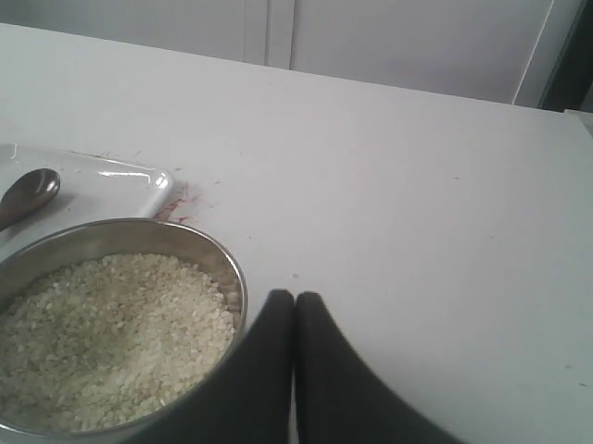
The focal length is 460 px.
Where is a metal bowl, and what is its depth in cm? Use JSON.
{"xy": [116, 236], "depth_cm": 29.7}
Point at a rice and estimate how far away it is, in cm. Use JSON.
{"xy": [107, 338], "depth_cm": 26.3}
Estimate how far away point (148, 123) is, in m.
0.582
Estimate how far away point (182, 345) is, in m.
0.260
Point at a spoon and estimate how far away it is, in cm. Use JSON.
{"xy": [35, 189], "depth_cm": 40.4}
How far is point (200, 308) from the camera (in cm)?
28.0
